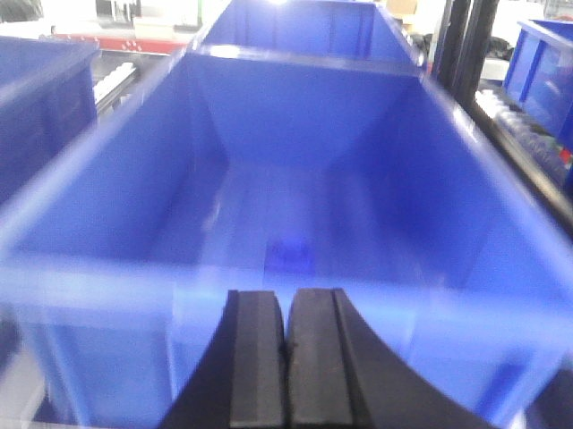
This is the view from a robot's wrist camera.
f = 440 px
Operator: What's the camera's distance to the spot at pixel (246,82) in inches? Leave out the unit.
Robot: 25.2
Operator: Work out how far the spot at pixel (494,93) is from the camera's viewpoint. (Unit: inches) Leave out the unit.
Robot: 43.4
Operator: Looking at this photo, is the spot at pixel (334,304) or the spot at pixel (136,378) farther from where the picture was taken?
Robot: spot at pixel (136,378)
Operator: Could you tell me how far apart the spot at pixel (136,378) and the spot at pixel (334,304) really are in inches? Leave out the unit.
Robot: 8.9
